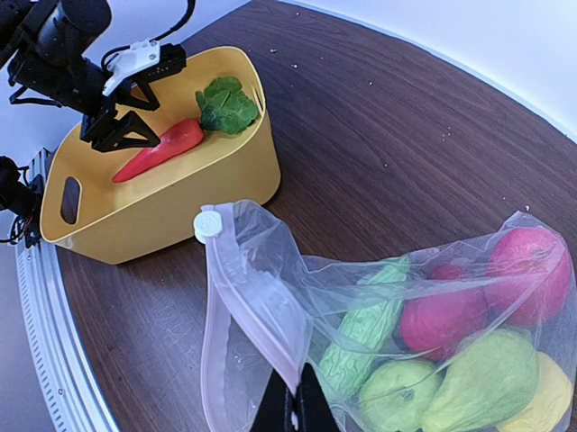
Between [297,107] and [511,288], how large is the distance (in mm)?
361

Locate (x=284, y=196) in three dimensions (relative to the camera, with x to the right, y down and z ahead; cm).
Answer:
(-1.0, -2.1, 36.2)

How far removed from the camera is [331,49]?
1.577ft

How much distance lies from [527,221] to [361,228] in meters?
0.197

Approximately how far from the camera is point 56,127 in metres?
0.609

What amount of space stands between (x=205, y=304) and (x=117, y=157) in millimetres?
287

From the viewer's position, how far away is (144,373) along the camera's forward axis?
0.297 meters

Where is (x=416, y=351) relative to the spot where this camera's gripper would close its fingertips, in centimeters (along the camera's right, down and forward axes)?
(10.6, 6.6, 14.3)

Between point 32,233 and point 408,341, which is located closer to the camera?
point 408,341

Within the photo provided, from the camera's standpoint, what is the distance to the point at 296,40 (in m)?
0.519

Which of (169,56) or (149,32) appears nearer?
(169,56)

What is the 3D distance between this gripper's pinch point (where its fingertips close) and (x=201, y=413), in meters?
0.252

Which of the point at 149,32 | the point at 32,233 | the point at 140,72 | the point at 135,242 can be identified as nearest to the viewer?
the point at 140,72

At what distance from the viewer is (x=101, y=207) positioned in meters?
0.405

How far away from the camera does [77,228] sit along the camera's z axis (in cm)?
34.5

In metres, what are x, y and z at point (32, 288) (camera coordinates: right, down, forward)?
(-0.467, 0.133, 0.397)

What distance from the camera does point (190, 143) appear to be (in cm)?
41.4

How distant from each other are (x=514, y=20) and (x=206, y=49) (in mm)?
589

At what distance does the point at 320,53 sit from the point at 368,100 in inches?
6.01

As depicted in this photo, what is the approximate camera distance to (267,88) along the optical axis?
1.524 ft

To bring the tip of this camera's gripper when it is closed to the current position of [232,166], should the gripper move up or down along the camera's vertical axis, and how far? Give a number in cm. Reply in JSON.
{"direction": "up", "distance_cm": 9.7}

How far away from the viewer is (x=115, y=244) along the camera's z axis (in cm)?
31.1

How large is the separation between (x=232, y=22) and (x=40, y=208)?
1.970 feet

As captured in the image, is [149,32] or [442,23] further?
[149,32]

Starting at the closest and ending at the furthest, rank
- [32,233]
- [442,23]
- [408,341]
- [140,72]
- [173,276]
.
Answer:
[408,341] → [140,72] → [173,276] → [442,23] → [32,233]

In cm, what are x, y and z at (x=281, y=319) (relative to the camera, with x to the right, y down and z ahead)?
(-0.3, 3.2, 8.9)

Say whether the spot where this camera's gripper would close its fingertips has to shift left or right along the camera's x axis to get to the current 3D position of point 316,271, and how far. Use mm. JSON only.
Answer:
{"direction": "right", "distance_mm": 23}
